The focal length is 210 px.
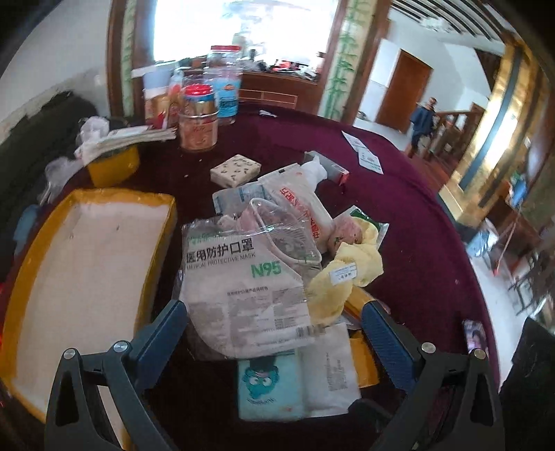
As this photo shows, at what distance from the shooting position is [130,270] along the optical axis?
20.3 centimetres

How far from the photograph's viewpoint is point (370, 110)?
366.0cm

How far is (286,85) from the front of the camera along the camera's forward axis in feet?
3.236

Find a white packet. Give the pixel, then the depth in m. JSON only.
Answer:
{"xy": [329, 375], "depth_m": 0.140}

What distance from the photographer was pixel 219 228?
0.824ft

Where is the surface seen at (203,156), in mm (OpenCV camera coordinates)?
(-140, -164, 381)

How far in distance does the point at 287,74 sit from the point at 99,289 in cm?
132.2

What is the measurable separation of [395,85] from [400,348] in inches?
203.80

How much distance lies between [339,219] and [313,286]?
0.380 ft

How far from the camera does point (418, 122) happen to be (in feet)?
7.079

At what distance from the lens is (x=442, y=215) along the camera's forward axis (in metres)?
0.422

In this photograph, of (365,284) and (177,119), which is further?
(177,119)

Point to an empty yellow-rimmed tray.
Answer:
(87, 263)

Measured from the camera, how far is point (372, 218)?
35.0 centimetres

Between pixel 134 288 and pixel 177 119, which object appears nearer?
pixel 134 288

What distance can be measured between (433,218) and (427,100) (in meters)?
4.855

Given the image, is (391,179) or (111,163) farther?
(391,179)

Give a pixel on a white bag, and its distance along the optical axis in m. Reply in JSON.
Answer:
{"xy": [301, 208], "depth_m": 0.266}

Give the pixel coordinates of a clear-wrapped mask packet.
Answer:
(243, 288)

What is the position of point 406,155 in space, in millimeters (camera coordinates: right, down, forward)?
(2041, -1302, 2652)

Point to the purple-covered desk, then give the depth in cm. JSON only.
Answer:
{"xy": [398, 194], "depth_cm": 43.0}

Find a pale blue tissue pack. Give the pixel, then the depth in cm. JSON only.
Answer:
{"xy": [269, 389], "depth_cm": 13.7}

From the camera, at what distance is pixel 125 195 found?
0.235 m
